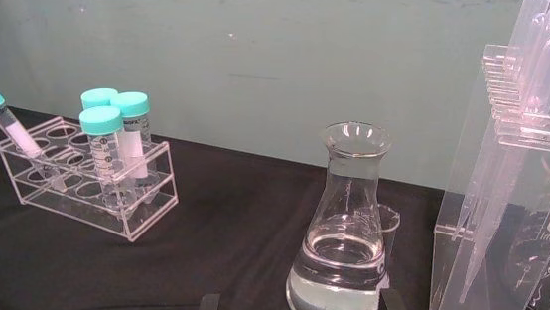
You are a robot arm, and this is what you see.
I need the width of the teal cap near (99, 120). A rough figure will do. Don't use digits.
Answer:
Three centimetres.
